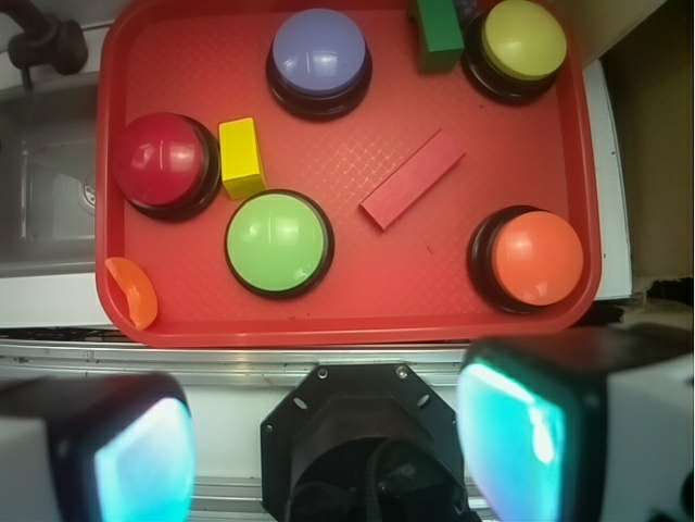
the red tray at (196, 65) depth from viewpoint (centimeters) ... 30.0
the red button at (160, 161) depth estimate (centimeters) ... 26.2
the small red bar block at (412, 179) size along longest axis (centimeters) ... 9.4
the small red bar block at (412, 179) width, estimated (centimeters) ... 2.9
